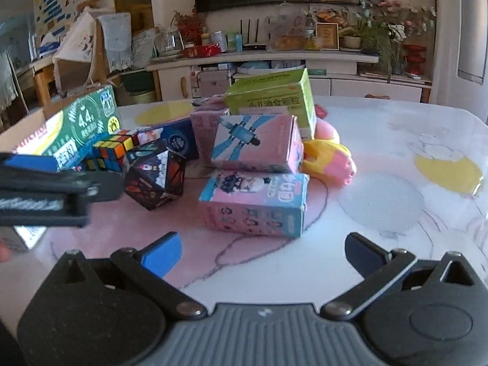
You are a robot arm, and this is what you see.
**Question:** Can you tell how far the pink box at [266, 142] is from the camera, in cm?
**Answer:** 21.5 cm

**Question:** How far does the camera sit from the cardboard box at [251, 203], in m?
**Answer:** 0.189 m

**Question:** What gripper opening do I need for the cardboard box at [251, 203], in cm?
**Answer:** 5.2 cm

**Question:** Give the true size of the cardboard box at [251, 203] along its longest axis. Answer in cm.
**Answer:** 8.5 cm

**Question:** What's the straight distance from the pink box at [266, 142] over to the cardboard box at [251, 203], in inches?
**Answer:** 2.3 in

